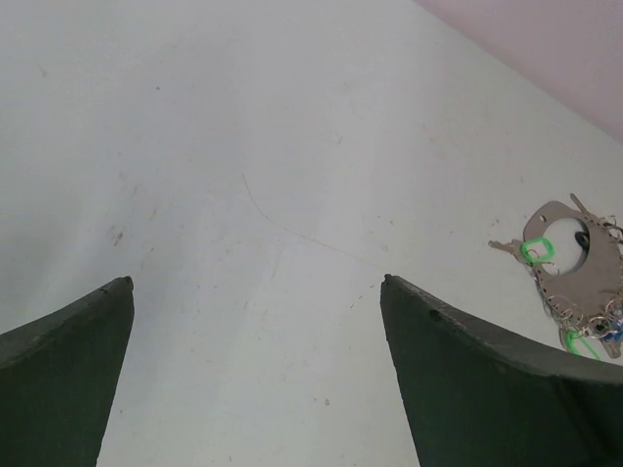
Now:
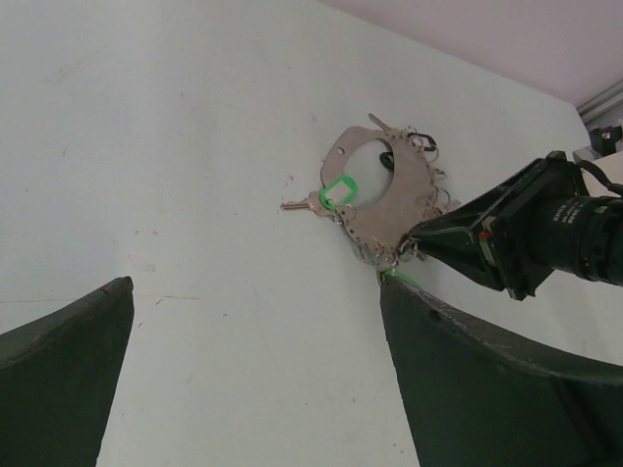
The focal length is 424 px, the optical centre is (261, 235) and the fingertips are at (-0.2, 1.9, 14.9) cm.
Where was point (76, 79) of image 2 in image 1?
[354, 93]
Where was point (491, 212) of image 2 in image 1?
out of view
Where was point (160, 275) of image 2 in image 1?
[390, 255]
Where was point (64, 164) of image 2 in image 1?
[337, 149]
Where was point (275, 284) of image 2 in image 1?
[474, 301]
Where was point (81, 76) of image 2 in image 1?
[357, 91]
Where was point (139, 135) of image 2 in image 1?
[390, 146]
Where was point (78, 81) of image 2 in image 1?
[355, 94]
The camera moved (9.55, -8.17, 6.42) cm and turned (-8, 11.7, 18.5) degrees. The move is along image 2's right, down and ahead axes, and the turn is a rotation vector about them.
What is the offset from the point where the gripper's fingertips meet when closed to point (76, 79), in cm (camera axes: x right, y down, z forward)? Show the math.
In image 1: (354, 93)
Lens distortion: small
Without the rotation = (354, 93) rotated by (8, -11.7, -18.5) degrees = (209, 17)
Shift in x = 209 − 76 = 133 px
Pixels from centre = 209 − 261 = -52 px
Depth = (focal length × move right − pixels from centre × move ahead) ÷ shift = (424 × 9.55 − (-52) × 6.42) ÷ 133 = (4049.2 − (-333.84)) ÷ 133 = 4383.04 ÷ 133 = 33.0 cm
Right of the camera ≈ -14.5 cm
Down from the camera ≈ -12.2 cm
From the fingertips = (right, down, depth) − fingertips = (-14.5, -12.2, 33.0) − (-0.2, 1.9, 14.9) = (-14.3, -14.1, 18.1) cm
If I closed now, would that point be between the fingertips? no
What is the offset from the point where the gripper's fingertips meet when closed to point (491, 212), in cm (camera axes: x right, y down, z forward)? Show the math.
In image 1: out of view, so can't triangulate
Depth ≈ 31.5 cm
Right of the camera ≈ 17.3 cm
Down from the camera ≈ -1.8 cm
From the fingertips = (right, down, depth) − fingertips = (17.3, -1.8, 31.5) − (-0.2, 1.9, 14.9) = (17.5, -3.7, 16.6) cm
If I closed now, would that point be between the fingertips? no
